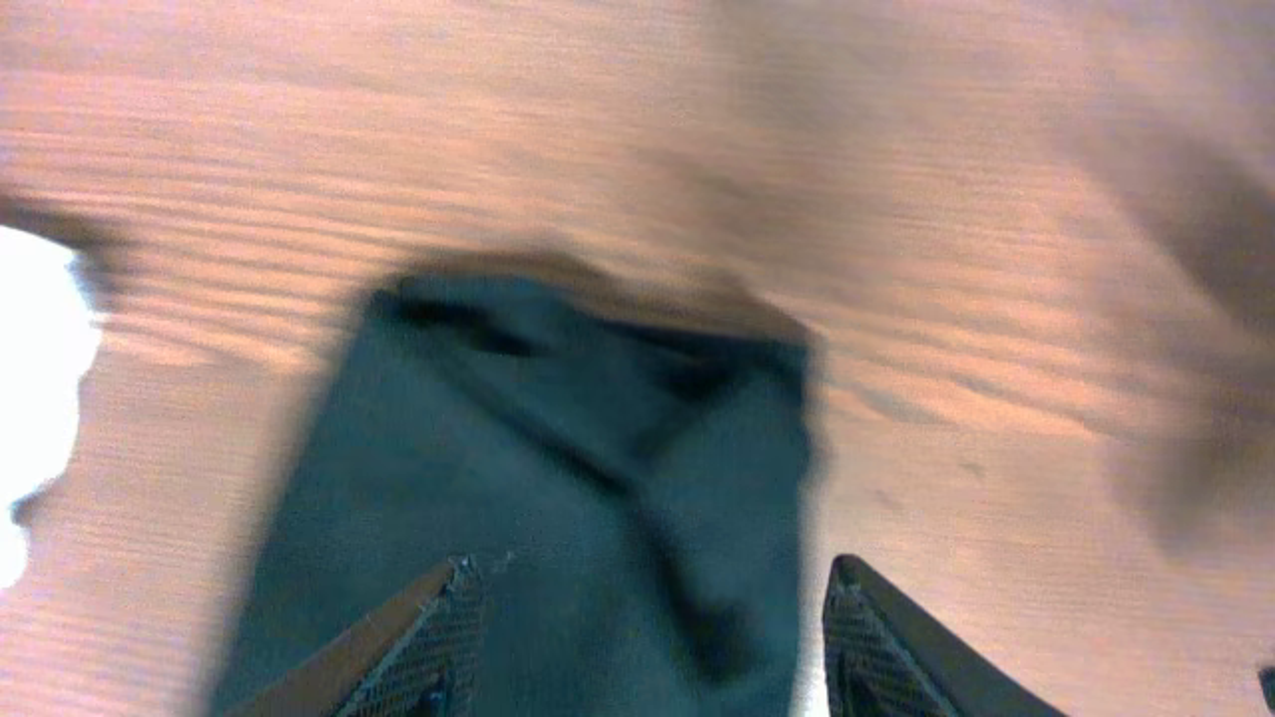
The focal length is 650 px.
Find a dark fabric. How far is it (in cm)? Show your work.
Pixel: (554, 441)
Edge pixels: (285, 493), (799, 497)
Size in pixels = √((799 − 285)² + (497 − 493)²) = 514 px
True size ≈ 22.9 cm
Distance = focal length × true size ÷ size in pixels = 650 × 22.9 ÷ 514 = 29.0 cm
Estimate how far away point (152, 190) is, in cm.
31.7
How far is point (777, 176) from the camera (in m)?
0.303
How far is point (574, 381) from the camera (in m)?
0.288
